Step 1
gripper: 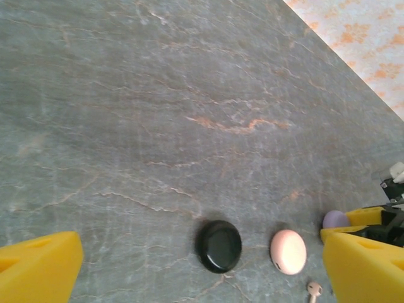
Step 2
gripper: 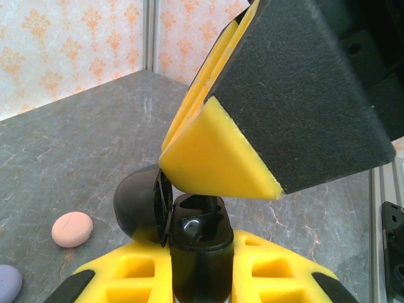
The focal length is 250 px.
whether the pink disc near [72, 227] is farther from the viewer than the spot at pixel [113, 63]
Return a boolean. False
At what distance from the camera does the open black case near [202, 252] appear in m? ~0.07 m
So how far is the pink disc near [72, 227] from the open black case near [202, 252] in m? ~0.31 m
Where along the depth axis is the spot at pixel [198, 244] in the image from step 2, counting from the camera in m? ~0.07 m
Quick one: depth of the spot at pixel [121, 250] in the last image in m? ~0.07 m
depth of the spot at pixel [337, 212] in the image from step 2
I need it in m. ~0.44 m
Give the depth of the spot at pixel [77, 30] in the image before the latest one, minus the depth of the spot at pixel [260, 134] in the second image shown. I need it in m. 0.16 m
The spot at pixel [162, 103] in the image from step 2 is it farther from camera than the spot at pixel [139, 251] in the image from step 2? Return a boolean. True
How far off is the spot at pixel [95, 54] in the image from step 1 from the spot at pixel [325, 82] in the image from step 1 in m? ~0.41 m
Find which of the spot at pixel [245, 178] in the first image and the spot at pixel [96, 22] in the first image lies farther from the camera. The spot at pixel [245, 178] in the first image
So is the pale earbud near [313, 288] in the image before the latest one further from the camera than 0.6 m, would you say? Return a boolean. False
